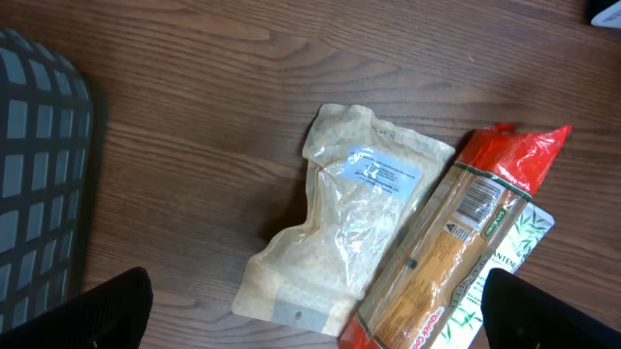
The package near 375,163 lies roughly 20cm from the fingertips.
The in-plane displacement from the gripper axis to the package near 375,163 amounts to 6cm right and 4cm down.
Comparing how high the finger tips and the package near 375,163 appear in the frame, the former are lower.
